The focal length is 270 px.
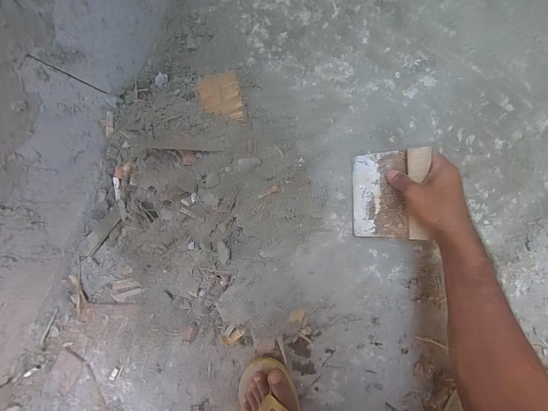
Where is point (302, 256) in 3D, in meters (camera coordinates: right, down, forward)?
(0.048, 0.086, 0.449)

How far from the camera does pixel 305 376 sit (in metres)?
0.455

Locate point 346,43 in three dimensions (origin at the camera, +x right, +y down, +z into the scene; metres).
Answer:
(0.116, -0.260, 0.429)

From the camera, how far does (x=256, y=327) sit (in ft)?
1.466

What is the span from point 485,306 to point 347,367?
0.249 meters

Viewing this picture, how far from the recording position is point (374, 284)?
0.434 metres

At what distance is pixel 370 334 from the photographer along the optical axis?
0.437 metres

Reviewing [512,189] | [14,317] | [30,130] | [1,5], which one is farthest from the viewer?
[14,317]

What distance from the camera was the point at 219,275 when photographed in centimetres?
42.9

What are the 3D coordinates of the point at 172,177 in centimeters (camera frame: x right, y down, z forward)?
(-15.0, -4.1, 39.7)

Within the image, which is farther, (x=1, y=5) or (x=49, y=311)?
(x=49, y=311)

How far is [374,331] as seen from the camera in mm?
437

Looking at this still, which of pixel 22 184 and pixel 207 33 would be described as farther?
pixel 207 33

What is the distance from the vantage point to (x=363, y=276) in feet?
1.428

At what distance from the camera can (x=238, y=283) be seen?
41.8 centimetres

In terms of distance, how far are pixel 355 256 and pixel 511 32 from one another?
0.400 meters

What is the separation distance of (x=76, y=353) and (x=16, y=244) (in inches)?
9.95

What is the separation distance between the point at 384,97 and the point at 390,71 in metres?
0.041

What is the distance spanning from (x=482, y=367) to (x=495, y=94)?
37.0 centimetres

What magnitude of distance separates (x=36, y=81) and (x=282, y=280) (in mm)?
427

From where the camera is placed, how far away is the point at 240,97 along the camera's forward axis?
377 mm

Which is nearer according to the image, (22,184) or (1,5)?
(1,5)

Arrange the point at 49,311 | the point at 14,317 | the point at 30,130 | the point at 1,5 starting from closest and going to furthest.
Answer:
the point at 1,5, the point at 30,130, the point at 14,317, the point at 49,311
